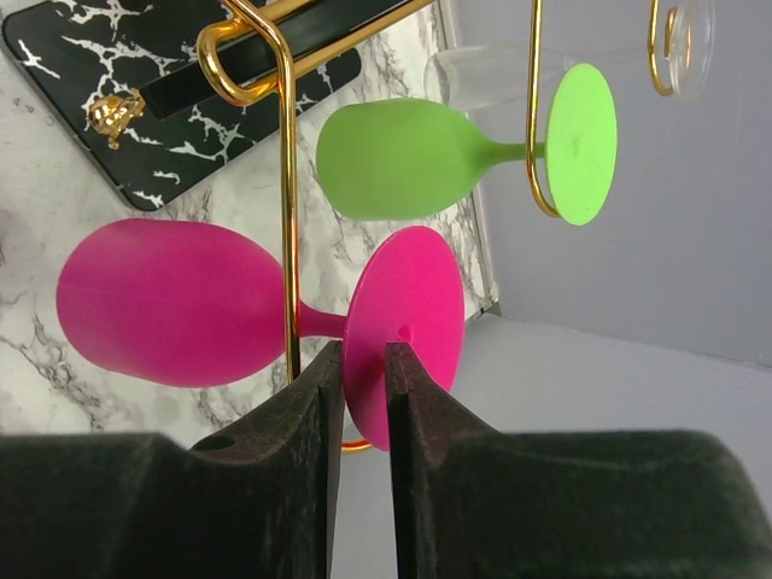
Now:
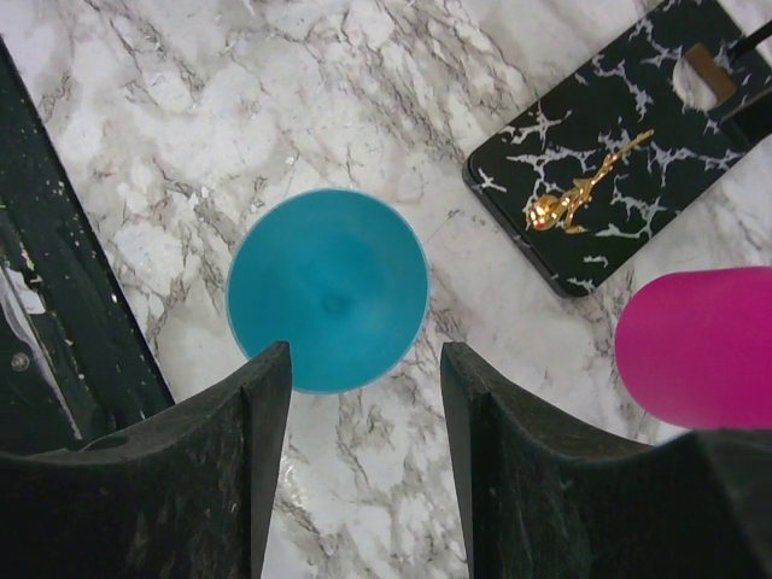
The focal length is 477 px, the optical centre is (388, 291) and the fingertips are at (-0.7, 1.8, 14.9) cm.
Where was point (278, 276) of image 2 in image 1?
out of view
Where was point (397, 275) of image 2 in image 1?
out of view
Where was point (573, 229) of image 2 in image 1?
[144, 140]
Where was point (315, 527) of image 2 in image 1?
out of view
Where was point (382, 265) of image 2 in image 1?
out of view
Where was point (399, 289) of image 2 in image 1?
out of view
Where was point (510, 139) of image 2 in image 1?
[69, 15]
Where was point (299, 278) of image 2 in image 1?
out of view
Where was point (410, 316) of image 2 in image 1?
out of view
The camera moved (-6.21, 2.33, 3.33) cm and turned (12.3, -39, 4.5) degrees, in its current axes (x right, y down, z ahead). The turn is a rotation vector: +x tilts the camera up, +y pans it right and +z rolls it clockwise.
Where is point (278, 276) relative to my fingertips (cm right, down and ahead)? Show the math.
In image 1: out of view, so can't triangulate
Depth: about 21.5 cm
Right of the camera = (x - centre x) * depth / focal length = (278 - 388) * 21.5 / 477 = -5.0 cm
Down from the camera = (y - centre y) * depth / focal length = (276 - 291) * 21.5 / 477 = -0.7 cm
Offset = (right, down, depth) - fingertips = (-5.0, -0.7, 21.5) - (-0.7, 1.8, 14.9) = (-4.3, -2.5, 6.6) cm
Would the fingertips close on that exact spot? no
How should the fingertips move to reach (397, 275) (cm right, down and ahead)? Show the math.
In image 1: out of view, so can't triangulate
Depth: about 21.3 cm
Right of the camera = (x - centre x) * depth / focal length = (397 - 388) * 21.3 / 477 = 0.4 cm
Down from the camera = (y - centre y) * depth / focal length = (275 - 291) * 21.3 / 477 = -0.7 cm
Offset = (right, down, depth) - fingertips = (0.4, -0.7, 21.3) - (-0.7, 1.8, 14.9) = (1.1, -2.5, 6.4) cm
Would the fingertips close on that exact spot? no
